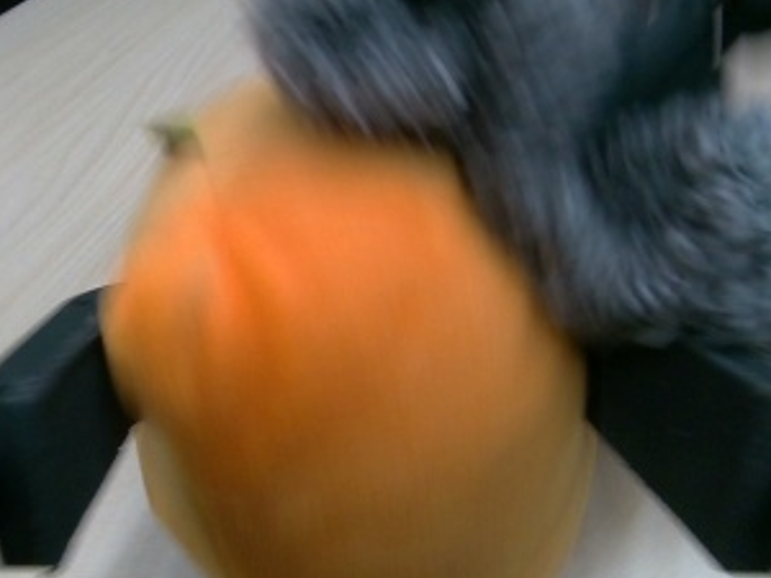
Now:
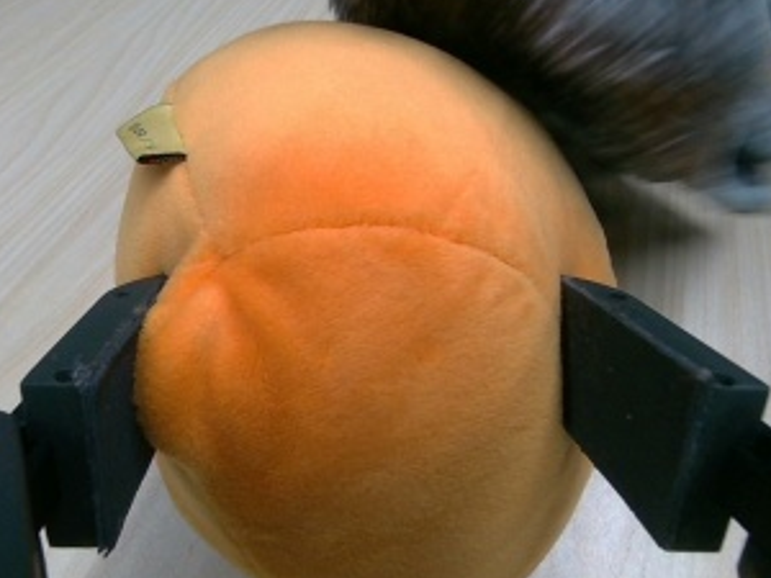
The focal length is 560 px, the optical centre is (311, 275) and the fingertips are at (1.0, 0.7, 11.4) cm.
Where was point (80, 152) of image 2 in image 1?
[95, 200]
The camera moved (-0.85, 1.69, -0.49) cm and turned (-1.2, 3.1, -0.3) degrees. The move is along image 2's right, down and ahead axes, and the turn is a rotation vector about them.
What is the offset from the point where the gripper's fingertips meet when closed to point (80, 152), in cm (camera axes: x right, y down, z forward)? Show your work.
Match in image 1: (95, 200)
Lens distortion: small
With the camera's turn undone = (95, 200) rotated by (1.2, -3.1, 0.3) degrees = (59, 185)
Disparity in y = 185 − 152 = 33 px
Pixels from centre = 185 − 275 = -90 px
Depth = (focal length × move down − pixels from centre × move ahead) / disparity = (560 × 1.69 − (-90) × (-0.49)) / 33 = (946.4 − 44.1) / 33 = 902.3 / 33 = 27.3 cm
Right of the camera = (x − centre x) × depth / focal length = (80 − 311) × 27.3 / 560 = -11.3 cm
Down from the camera = (y − centre y) × depth / focal length = (152 − 275) × 27.3 / 560 = -6.0 cm
Offset = (right, down, depth) − fingertips = (-11.3, -6.0, 27.3) − (1.0, 0.7, 11.4) = (-12.3, -6.7, 15.9) cm
Between the fingers? no
